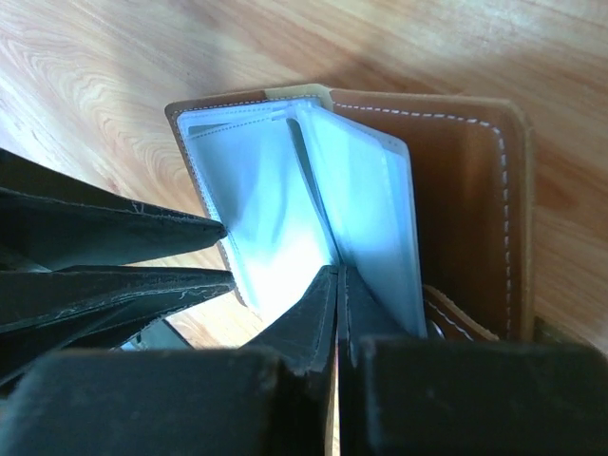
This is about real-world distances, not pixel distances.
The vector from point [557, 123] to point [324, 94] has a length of 6 centimetres.
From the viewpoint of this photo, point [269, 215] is 15 centimetres away.
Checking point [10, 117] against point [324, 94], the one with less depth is point [324, 94].
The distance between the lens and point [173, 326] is 34 centimetres.
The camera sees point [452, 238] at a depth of 10 centimetres.
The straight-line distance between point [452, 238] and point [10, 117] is 43 centimetres.
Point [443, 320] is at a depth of 10 centimetres.
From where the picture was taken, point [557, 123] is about 8 centimetres away.
